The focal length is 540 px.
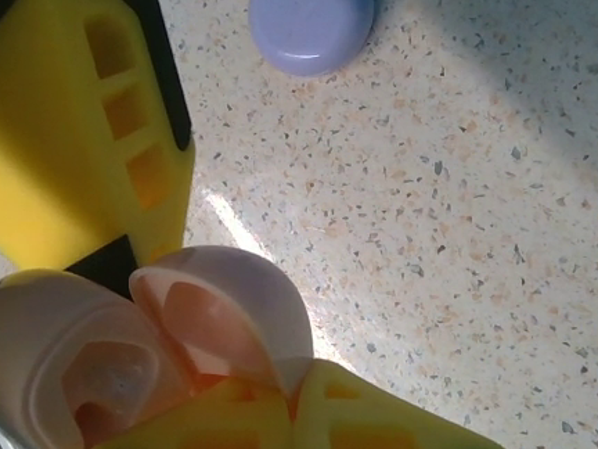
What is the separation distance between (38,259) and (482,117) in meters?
0.150

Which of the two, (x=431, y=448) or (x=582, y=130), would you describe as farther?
(x=582, y=130)

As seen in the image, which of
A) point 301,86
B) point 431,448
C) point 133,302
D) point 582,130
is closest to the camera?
point 431,448

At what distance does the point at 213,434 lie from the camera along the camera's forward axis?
0.072 m

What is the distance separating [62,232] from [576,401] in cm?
17.2

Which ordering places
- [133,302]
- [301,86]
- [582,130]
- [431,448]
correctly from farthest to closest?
1. [301,86]
2. [582,130]
3. [133,302]
4. [431,448]

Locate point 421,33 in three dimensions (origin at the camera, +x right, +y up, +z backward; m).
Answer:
(0.045, 0.069, -0.195)

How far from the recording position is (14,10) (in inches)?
2.92

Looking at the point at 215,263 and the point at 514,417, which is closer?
the point at 215,263

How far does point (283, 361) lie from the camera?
3.14 inches

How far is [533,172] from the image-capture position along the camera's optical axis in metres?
0.183

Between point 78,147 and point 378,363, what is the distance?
16.1 cm

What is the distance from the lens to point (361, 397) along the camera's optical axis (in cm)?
7.9

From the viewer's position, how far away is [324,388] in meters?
0.082

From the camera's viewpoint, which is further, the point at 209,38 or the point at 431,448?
the point at 209,38

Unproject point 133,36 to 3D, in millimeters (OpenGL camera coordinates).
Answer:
(-29, 33, -92)

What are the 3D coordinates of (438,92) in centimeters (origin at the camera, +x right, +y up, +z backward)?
(5.0, 4.8, -19.4)

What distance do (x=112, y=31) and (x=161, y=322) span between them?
4.8cm

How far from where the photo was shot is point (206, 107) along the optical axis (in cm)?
24.0

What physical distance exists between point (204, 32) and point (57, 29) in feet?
0.562

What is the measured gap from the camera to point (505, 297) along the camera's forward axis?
191 millimetres

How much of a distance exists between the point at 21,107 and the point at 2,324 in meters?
0.033

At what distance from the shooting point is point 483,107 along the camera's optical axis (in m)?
0.188
